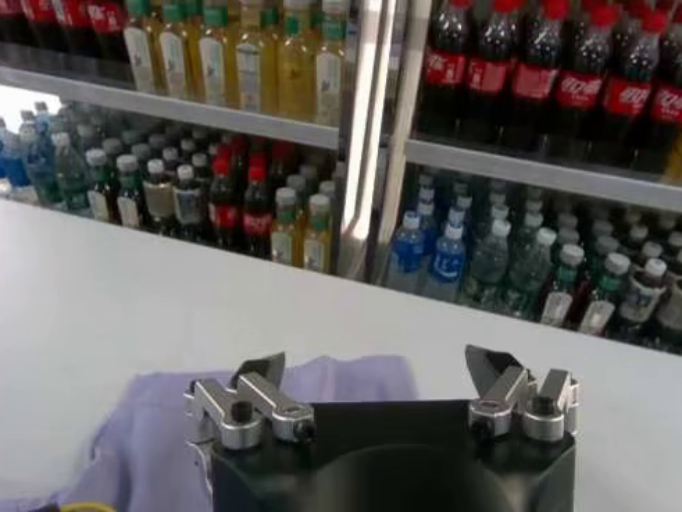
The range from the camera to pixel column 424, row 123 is 788 millimeters.
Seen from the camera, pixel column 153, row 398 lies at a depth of 238 millimeters.
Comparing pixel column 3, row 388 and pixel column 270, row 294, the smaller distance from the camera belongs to pixel column 3, row 388.
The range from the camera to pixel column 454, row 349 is 280 millimeters.
